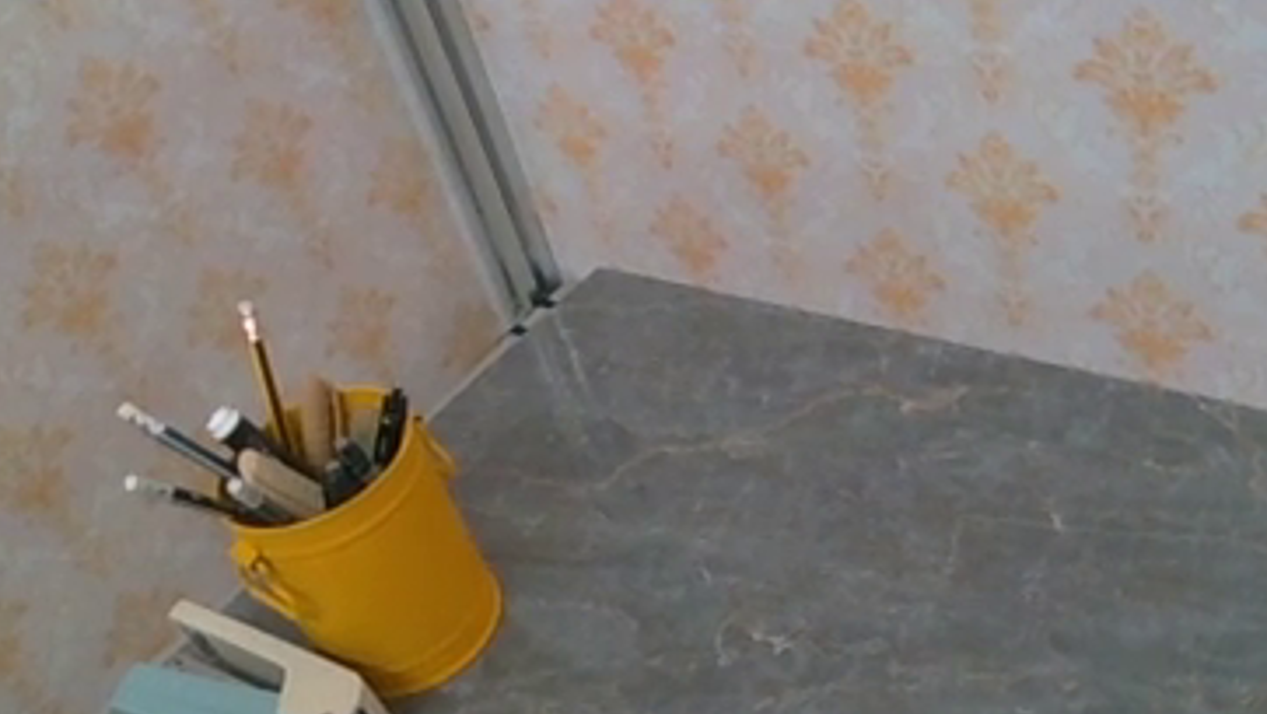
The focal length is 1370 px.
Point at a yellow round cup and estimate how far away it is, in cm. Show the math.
Location: (379, 579)
Endpoints: (302, 626), (466, 526)
Size in pixels = √((466 - 302)² + (626 - 526)²) = 192 px
Physical size ≈ 8.6 cm
Depth = focal length × physical size / size in pixels = 1370 × 8.6 / 192 = 61.4 cm
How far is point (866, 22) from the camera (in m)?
0.632
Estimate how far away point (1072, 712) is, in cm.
54.2
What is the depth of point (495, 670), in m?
0.645
